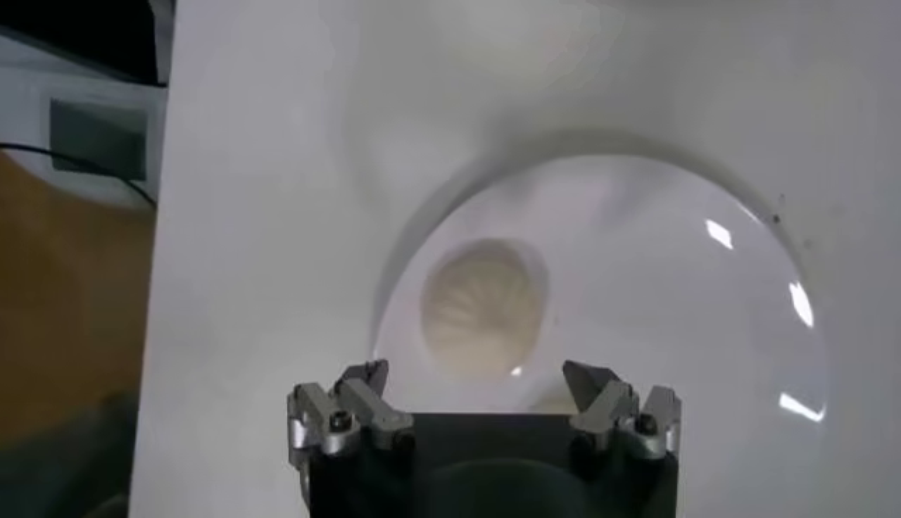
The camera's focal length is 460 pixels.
breadth of the bun	8.7 centimeters
the plate depth (from camera)	33.3 centimeters
the bun z-depth	32.0 centimeters
the plate located at (677, 283) to the bun located at (483, 308) straight line	14.4 centimeters
